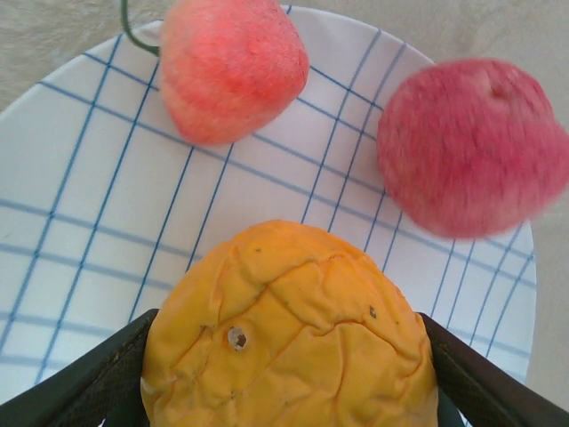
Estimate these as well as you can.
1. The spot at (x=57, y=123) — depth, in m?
0.103
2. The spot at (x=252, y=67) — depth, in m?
0.086
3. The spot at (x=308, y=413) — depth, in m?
0.066
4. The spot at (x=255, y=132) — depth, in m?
0.127
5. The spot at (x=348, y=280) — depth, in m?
0.077
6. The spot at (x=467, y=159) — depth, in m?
0.099
